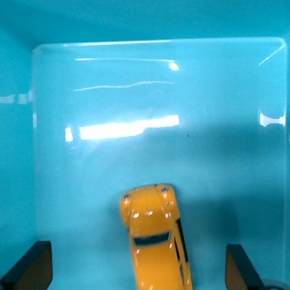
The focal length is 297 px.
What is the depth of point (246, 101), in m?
0.249
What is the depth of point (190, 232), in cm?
26.0
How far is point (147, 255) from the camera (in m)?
0.227
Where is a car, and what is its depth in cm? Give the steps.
Position in the image: (157, 245)
Edges: (131, 253), (183, 242)
Size in pixels = sqrt((183 - 131)^2 + (253 - 242)^2) = 53 px
Real size ≈ 4.3 cm
Distance = focal length * real size / size in pixels = 297 * 4.3 / 53 = 24.1 cm
